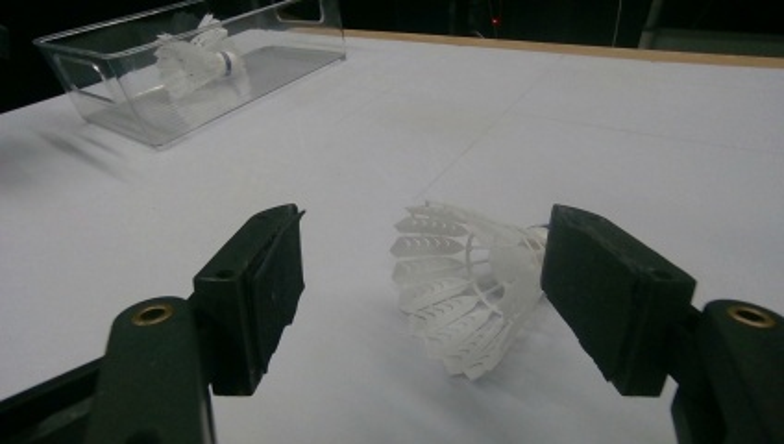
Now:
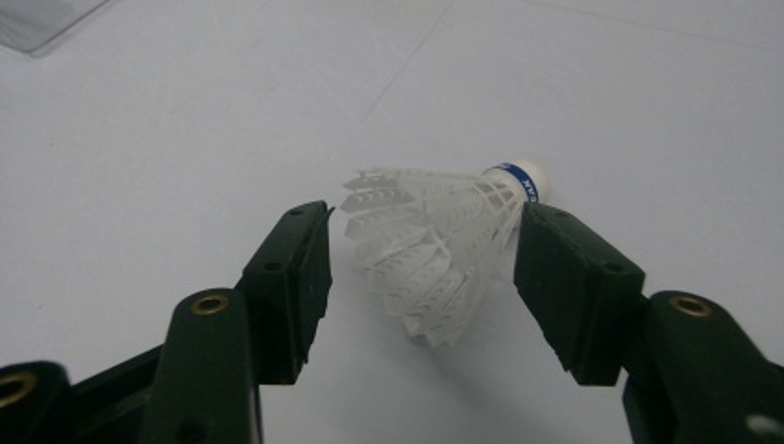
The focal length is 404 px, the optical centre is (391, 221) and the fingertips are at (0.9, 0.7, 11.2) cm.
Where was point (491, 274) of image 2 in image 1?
[532, 326]
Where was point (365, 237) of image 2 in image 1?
[410, 283]
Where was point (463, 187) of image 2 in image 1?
[512, 238]
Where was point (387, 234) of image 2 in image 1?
[431, 282]
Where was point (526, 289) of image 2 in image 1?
[556, 294]
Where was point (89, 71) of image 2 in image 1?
[195, 160]
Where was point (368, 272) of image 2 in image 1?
[411, 317]
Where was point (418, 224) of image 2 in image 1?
[460, 275]
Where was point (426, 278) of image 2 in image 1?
[466, 325]
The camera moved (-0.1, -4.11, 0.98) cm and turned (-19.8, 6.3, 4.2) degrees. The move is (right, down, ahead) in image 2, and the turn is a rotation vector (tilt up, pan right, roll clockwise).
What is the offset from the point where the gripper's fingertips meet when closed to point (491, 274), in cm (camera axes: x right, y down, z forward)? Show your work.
Same point in image 1: (532, 326)
Lens distortion: small
Corrected for the turn = (532, 326) rotated by (19.8, -6.3, -4.2) degrees = (483, 175)
Parallax in y = 175 - 274 = -99 px
Pixels from centre = 175 - 221 = -46 px
Depth = (focal length * move down - pixels from centre * move ahead) / parallax = (404 * (-4.11) - (-46) * 0.98) / (-99) = (-1660.44 - (-45.08)) / (-99) = -1615.36 / (-99) = 16.3 cm
Right of the camera = (x - centre x) * depth / focal length = (491 - 391) * 16.3 / 404 = 4.0 cm
Down from the camera = (y - centre y) * depth / focal length = (274 - 221) * 16.3 / 404 = 2.1 cm
Offset = (right, down, depth) - fingertips = (4.0, 2.1, 16.3) - (0.9, 0.7, 11.2) = (3.1, 1.4, 5.1) cm
Between the fingers? no
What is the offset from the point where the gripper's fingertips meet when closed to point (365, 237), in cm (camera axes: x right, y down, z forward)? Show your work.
Same point in image 1: (410, 283)
Lens distortion: small
Corrected for the turn = (410, 283) rotated by (19.8, -6.3, -4.2) degrees = (364, 142)
Parallax in y = 142 - 237 = -95 px
Pixels from centre = 142 - 221 = -79 px
Depth = (focal length * move down - pixels from centre * move ahead) / parallax = (404 * (-4.11) - (-79) * 0.98) / (-95) = (-1660.44 - (-77.42)) / (-95) = -1583.02 / (-95) = 16.7 cm
Right of the camera = (x - centre x) * depth / focal length = (365 - 391) * 16.7 / 404 = -1.1 cm
Down from the camera = (y - centre y) * depth / focal length = (237 - 221) * 16.7 / 404 = 0.7 cm
Offset = (right, down, depth) - fingertips = (-1.1, 0.7, 16.7) - (0.9, 0.7, 11.2) = (-2.0, 0.0, 5.5) cm
Between the fingers? no
